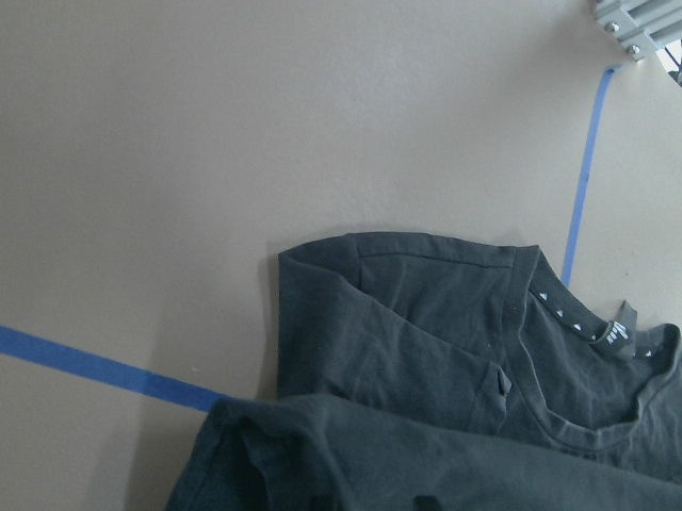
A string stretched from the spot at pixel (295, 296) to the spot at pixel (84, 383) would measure 10.1 centimeters.
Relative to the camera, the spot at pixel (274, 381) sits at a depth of 25.0 centimeters.
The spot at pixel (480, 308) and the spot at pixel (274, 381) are 14.2 centimeters apart.
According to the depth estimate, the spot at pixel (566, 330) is 35.7 centimeters from the camera.
